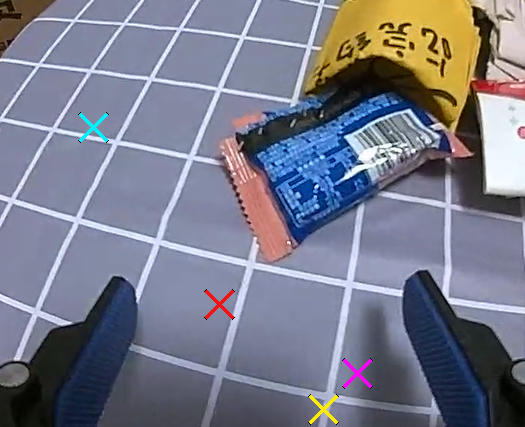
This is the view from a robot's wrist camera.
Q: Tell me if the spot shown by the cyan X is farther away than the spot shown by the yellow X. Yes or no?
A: Yes.
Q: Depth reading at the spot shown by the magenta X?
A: Approx. 13.3 centimeters.
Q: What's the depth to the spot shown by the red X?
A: Approx. 14.6 centimeters.
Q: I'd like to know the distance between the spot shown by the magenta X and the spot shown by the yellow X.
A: Approx. 1.5 centimeters.
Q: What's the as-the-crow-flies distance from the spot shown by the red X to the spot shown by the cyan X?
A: Approx. 9.6 centimeters.
